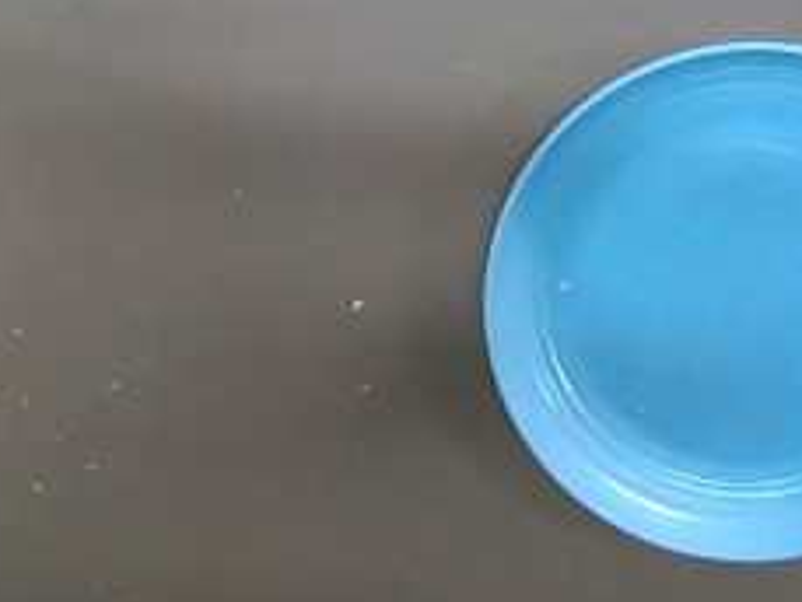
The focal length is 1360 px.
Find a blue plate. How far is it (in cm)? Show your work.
Pixel: (751, 288)
Endpoints: (752, 43), (752, 558)
Apparent size = 558 - 43 = 515 px
Actual size ≈ 19.9 cm
Depth = focal length * actual size / apparent size = 1360 * 19.9 / 515 = 52.6 cm
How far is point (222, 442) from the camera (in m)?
0.539
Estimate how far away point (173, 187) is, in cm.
52.4
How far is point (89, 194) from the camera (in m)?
0.524
